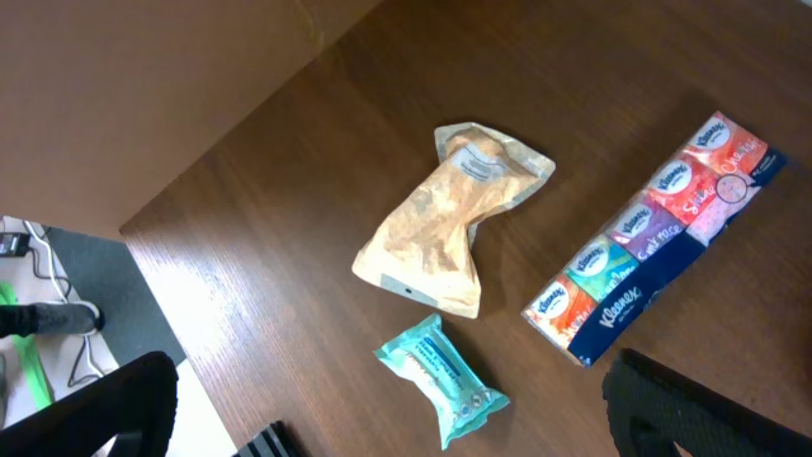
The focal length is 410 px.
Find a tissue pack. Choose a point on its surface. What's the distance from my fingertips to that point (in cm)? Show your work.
Where the fingertips would meet: at (402, 375), depth ≈ 9.5 cm
Tissue pack: at (654, 235), depth ≈ 37.4 cm
Forward = object depth − fingertip depth = 37.4 − 9.5 = 27.9 cm
Right of the fingertips ≈ 22.7 cm
Down from the fingertips ≈ -2.8 cm
Total distance = √(forward² + right² + down²) = √(27.9² + 22.7² + (-2.8)²) = 36.1 cm
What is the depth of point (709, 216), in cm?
36.9
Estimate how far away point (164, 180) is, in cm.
56.1
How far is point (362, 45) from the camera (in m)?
0.560
